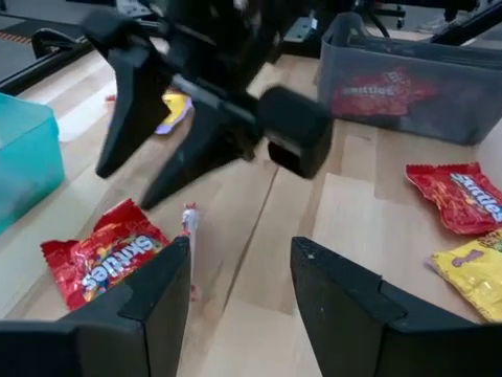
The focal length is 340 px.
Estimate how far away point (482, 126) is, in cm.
33.6
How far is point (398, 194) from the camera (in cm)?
29.9
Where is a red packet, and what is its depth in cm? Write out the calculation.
Position in the image: (90, 263)
Edges: (55, 278), (153, 226)
Span in the image = √((153 − 55)² + (278 − 226)²) = 111 px
Actual span ≈ 7.6 cm
Distance from the camera = focal length × actual span ÷ span in the image = 340 × 7.6 ÷ 111 = 23.3 cm
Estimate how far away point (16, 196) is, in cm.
27.2
